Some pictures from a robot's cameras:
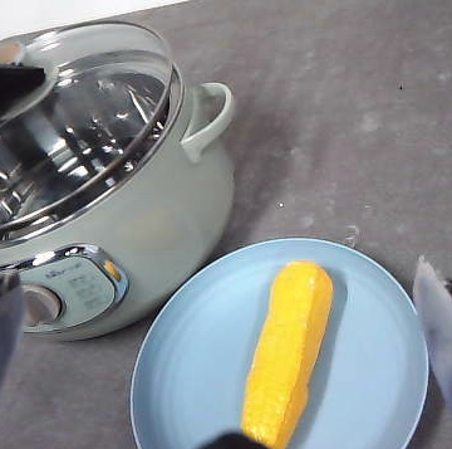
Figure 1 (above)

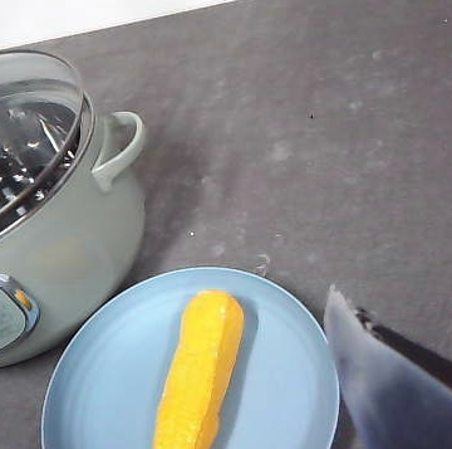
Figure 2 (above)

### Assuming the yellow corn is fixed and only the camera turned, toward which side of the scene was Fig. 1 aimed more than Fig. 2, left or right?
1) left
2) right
1

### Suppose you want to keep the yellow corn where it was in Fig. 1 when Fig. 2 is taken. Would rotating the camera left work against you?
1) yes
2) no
2

